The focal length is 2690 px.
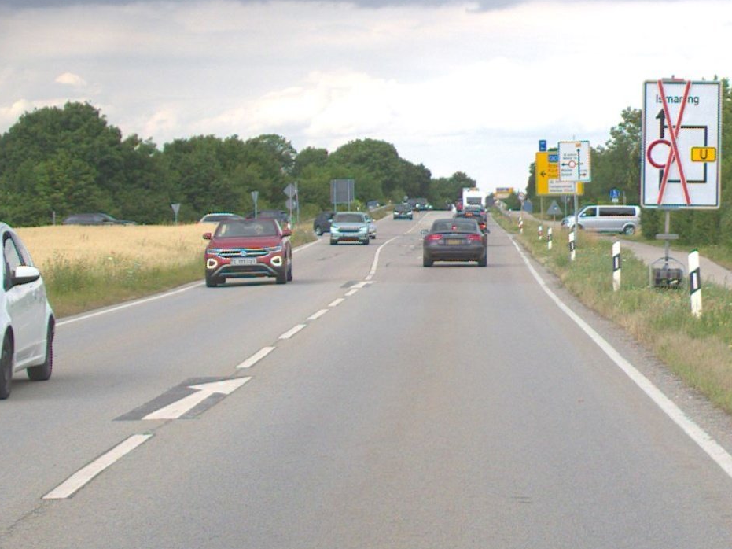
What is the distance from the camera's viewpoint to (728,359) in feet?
78.8

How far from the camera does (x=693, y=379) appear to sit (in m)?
24.0

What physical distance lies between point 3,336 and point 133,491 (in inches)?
338

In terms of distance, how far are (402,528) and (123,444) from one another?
5090mm

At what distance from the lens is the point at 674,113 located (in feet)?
138

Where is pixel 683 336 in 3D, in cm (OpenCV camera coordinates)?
(344, 67, 2905)

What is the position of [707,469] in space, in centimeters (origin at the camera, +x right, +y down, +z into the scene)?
(200, 113, 1576)

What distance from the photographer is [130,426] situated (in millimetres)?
19080

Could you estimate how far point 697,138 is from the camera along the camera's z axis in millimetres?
42179

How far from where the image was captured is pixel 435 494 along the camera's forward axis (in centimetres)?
1443

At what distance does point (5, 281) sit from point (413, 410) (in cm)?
468

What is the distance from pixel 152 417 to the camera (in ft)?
65.4

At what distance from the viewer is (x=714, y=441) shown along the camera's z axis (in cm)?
1759

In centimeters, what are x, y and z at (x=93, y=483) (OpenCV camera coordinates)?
(-150, 114, 1498)

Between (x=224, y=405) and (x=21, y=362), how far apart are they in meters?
2.98

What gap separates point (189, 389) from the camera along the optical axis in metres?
22.9
